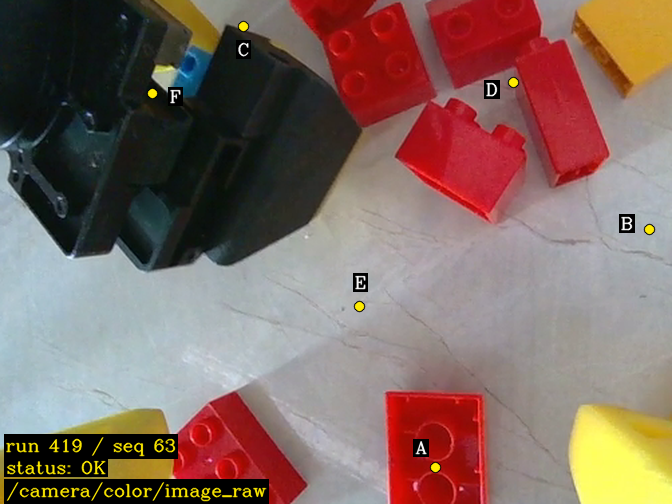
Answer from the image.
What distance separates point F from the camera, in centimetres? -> Maybe 12.4cm.
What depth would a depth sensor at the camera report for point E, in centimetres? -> Around 20.2cm.
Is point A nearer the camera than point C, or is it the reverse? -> I'd say point A.
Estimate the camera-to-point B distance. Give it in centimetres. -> Roughly 16.9cm from the viewpoint.
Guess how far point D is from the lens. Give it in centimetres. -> Around 18.5cm.
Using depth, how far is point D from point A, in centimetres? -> My estimate is 13.5cm.
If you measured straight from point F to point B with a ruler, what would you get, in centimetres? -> Approximately 15.7cm.
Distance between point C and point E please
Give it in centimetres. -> It's about 12.8cm.
